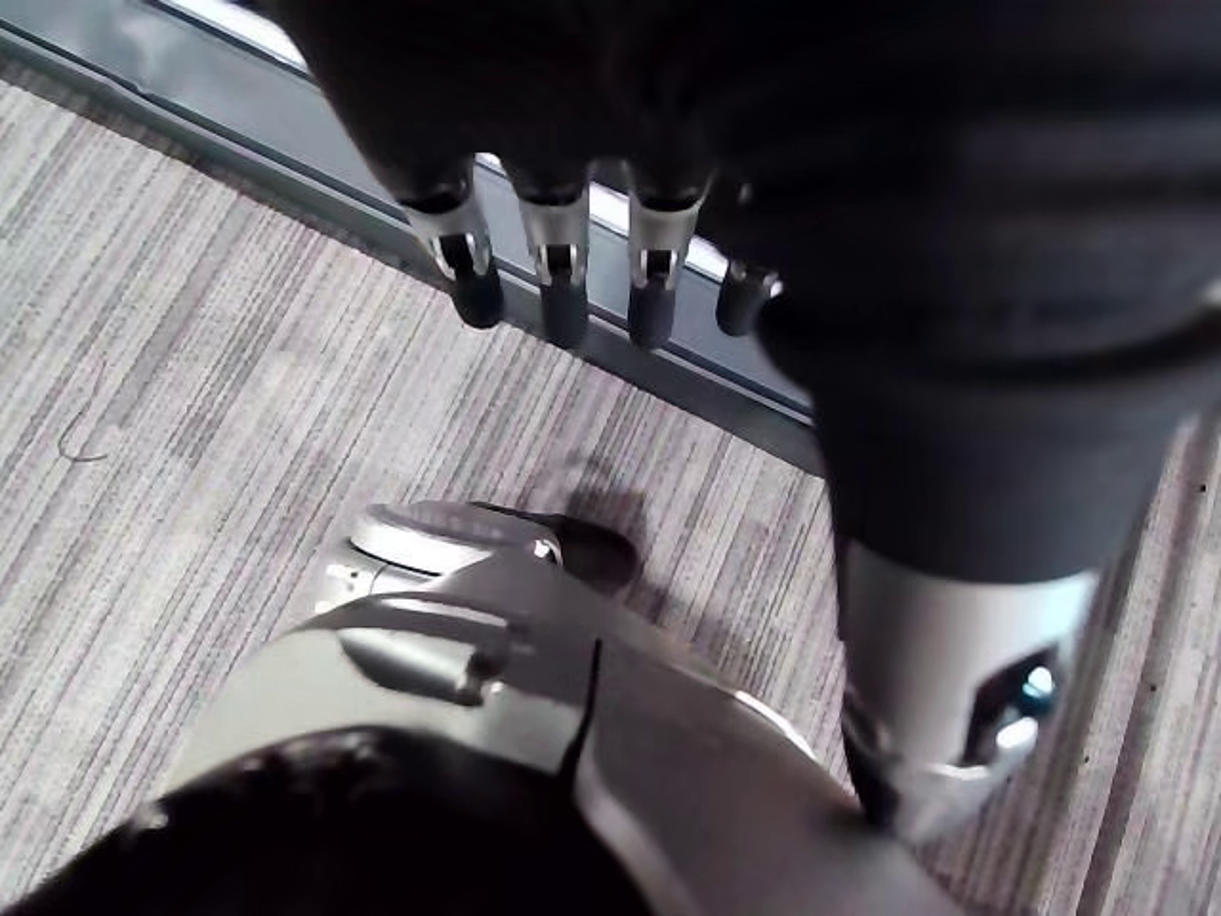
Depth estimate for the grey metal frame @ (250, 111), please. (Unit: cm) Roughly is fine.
44 cm
